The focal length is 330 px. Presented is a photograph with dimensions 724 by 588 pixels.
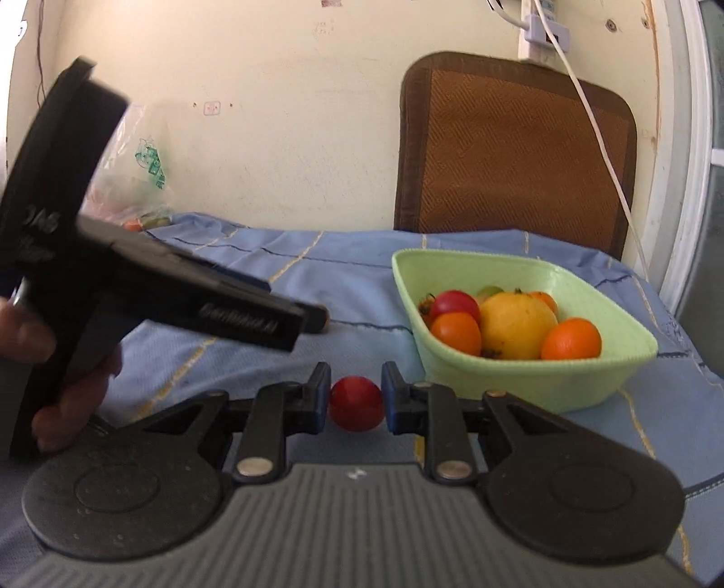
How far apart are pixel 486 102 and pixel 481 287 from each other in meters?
0.272

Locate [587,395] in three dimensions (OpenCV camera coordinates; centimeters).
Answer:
(14.2, 6.4, 16.2)

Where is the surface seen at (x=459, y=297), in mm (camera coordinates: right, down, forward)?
(63, 4, 197)

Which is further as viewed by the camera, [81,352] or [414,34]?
[414,34]

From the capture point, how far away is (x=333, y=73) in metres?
0.427

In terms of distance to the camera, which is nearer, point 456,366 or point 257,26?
point 456,366

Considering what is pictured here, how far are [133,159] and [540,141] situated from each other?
0.670 metres

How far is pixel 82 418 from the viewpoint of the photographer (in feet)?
0.354

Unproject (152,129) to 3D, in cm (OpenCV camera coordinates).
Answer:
(-37.1, -29.7, 49.1)

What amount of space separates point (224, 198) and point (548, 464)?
588 mm

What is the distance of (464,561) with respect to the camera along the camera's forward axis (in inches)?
1.34

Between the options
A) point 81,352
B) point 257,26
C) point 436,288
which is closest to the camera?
point 81,352

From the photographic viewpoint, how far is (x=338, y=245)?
0.465 metres

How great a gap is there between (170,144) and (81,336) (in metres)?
0.556

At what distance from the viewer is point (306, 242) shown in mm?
485

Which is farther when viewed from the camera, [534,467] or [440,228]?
[440,228]

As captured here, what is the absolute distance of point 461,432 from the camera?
6.9 cm

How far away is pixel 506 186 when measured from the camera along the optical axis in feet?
1.402

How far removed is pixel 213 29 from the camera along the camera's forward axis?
0.415 m

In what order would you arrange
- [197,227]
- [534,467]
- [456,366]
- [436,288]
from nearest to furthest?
1. [534,467]
2. [456,366]
3. [436,288]
4. [197,227]

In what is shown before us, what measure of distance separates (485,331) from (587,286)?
13.6cm

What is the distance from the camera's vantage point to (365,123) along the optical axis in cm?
45.0

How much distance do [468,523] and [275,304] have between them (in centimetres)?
11.2
